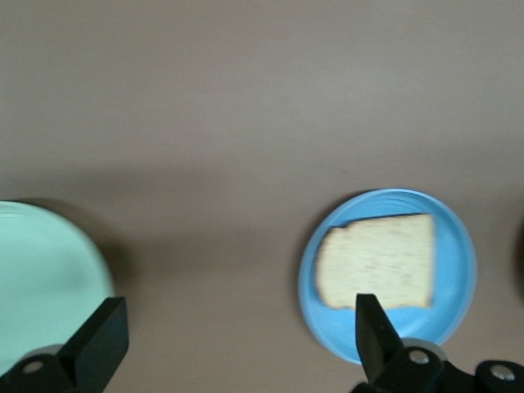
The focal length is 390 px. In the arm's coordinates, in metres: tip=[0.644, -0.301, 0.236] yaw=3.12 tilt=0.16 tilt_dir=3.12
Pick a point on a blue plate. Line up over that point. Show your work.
Blue plate: pixel (332, 325)
Spot straight below the gripper: (222, 197)
Error right in the image: about 0.114 m
Error up in the image: about -0.144 m
Image right, in the arm's axes = (cos(yaw), sin(yaw)) = (cos(3.12), sin(3.12)) = (-1.000, 0.022)
Image up, in the arm's axes = (-sin(yaw), cos(yaw)) = (-0.022, -1.000)
Move = error right * image right + error up * image up = 0.114 * (-1.000, 0.022) + (-0.144) * (-0.022, -1.000) = (-0.111, 0.147) m
Goal = tip + move = (0.644, -0.301) + (-0.111, 0.147) = (0.533, -0.154) m
Length of the move = sqrt((-0.111)^2 + 0.147^2) = 0.184 m
Lined up before the move (within 0.02 m)? 0.184 >= 0.02, so no
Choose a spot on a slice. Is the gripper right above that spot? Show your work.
Slice: pixel (383, 256)
Spot straight below the gripper: (222, 197)
Error right in the image: about 0.172 m
Error up in the image: about -0.069 m
Image right, in the arm's axes = (cos(yaw), sin(yaw)) = (cos(3.12), sin(3.12)) = (-1.000, 0.022)
Image up, in the arm's axes = (-sin(yaw), cos(yaw)) = (-0.022, -1.000)
Move = error right * image right + error up * image up = 0.172 * (-1.000, 0.022) + (-0.069) * (-0.022, -1.000) = (-0.170, 0.073) m
Goal = tip + move = (0.644, -0.301) + (-0.170, 0.073) = (0.474, -0.228) m
Length of the move = sqrt((-0.170)^2 + 0.073^2) = 0.185 m
Lined up (within 0.02 m)? 0.185 >= 0.02, so no
